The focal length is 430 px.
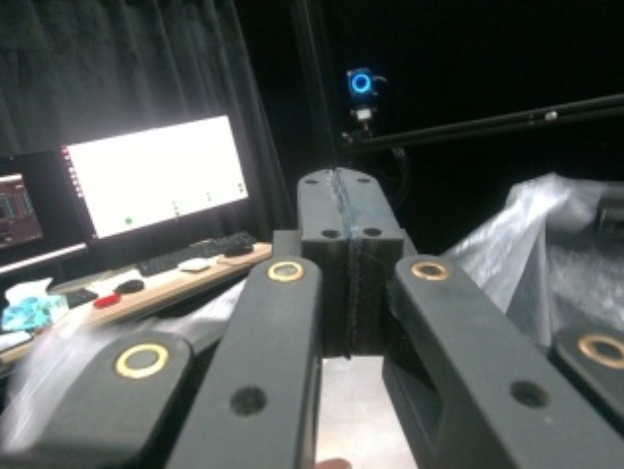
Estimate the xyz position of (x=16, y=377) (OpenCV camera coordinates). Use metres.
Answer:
(-0.609, 0.295, 0.873)

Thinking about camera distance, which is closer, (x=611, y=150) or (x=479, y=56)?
(x=611, y=150)

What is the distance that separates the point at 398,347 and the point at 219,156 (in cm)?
164.4

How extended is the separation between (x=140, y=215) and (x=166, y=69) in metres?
0.802

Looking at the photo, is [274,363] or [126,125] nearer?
[274,363]

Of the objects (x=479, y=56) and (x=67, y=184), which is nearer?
(x=479, y=56)

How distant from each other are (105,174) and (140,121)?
53.2cm

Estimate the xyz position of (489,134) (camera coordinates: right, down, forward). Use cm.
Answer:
(40.6, -22.8, 97.7)

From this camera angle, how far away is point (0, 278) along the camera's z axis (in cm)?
128.1

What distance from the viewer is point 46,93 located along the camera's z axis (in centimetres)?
166.0

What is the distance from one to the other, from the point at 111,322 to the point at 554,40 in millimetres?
1181

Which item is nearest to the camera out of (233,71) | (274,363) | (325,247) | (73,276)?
(274,363)

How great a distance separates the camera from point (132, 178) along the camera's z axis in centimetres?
149.0

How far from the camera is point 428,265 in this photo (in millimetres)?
82

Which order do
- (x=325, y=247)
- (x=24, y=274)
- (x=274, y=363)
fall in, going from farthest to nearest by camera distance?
(x=24, y=274), (x=325, y=247), (x=274, y=363)

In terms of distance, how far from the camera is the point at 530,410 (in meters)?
0.049

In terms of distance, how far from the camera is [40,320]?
1109mm

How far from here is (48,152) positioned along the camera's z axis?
1.347 meters

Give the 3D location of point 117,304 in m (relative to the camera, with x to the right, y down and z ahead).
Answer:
(-0.534, 0.192, 1.166)

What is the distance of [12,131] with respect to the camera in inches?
62.63

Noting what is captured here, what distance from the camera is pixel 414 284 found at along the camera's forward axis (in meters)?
0.075

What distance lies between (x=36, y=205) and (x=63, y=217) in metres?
0.084

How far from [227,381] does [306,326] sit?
0.59 inches
